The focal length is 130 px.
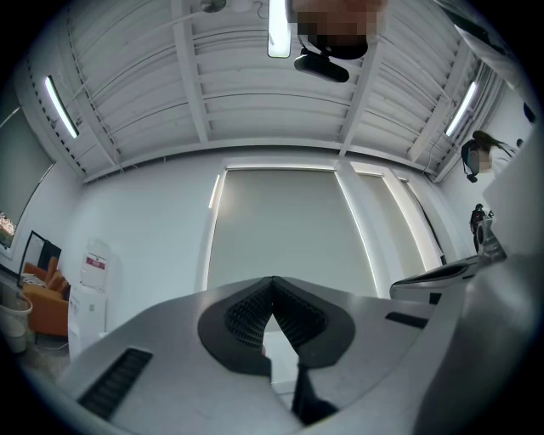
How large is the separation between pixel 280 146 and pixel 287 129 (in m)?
0.26

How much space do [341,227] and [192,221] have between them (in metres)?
1.43

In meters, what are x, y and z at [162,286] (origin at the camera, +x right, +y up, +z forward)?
(-0.789, -0.529, 0.714)

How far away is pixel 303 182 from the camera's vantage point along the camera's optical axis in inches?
60.66

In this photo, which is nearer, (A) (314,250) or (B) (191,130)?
(A) (314,250)

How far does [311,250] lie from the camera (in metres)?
1.10

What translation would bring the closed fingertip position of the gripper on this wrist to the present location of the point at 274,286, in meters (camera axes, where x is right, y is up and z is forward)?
(-0.004, -0.005, -0.013)

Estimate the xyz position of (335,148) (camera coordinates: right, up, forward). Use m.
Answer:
(0.905, 0.925, 1.515)

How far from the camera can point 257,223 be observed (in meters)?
1.23

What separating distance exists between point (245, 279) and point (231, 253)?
0.25m

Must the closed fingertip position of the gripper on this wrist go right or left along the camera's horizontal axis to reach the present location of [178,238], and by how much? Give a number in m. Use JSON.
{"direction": "left", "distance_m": 0.765}

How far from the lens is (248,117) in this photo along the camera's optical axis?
1.33 metres

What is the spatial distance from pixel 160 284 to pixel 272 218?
3.671ft

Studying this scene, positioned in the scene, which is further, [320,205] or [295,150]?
[295,150]

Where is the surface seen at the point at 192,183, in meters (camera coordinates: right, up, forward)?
(-0.840, 0.351, 1.264)

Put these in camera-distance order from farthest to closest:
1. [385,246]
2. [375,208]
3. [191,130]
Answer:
[191,130]
[375,208]
[385,246]

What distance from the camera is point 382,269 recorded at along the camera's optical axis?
88.0cm

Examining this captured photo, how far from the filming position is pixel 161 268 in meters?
0.78

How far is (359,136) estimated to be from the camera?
149.6 centimetres

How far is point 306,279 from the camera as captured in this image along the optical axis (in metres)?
0.97

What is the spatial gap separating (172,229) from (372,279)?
187.7cm

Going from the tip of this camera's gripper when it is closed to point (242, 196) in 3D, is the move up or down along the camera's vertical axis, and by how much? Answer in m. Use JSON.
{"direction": "up", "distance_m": 0.267}

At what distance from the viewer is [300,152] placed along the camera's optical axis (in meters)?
1.61

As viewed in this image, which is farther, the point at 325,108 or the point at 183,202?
the point at 325,108

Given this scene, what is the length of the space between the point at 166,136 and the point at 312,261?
7.922ft

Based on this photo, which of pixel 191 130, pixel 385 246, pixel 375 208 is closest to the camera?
pixel 385 246

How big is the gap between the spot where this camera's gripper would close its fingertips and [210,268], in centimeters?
109.5
